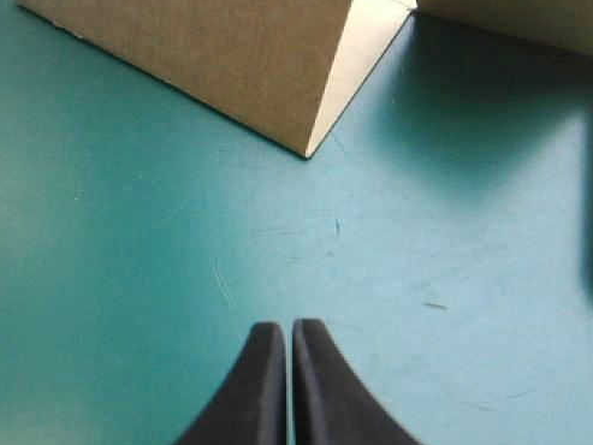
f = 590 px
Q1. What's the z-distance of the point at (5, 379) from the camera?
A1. 0.230 metres

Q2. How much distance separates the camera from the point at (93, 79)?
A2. 0.289 metres

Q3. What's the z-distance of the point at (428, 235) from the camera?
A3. 0.256 metres

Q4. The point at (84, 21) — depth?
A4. 0.291 metres

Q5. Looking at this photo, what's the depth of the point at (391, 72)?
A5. 0.291 metres

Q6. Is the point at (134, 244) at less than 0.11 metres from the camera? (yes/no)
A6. no

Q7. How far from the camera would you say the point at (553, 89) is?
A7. 0.287 metres

